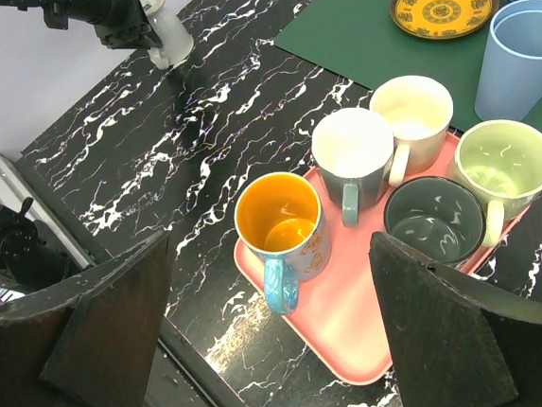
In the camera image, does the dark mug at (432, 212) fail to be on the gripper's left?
yes
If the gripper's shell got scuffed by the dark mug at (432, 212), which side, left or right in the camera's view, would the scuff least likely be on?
left
